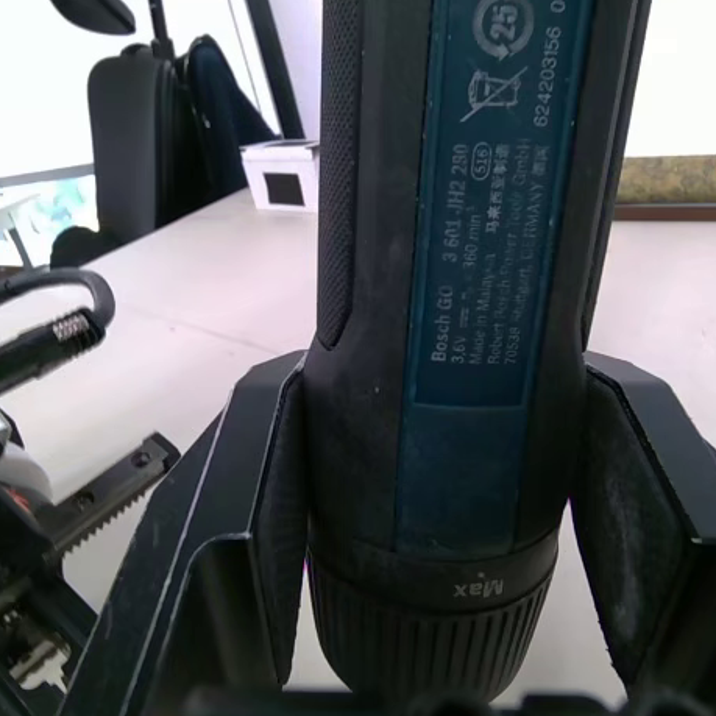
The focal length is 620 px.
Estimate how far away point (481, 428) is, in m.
0.070
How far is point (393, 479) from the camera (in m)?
0.073
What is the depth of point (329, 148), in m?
0.066
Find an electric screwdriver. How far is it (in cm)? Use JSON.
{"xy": [476, 94], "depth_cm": 5.9}
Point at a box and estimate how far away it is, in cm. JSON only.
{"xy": [275, 177], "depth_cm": 83.3}
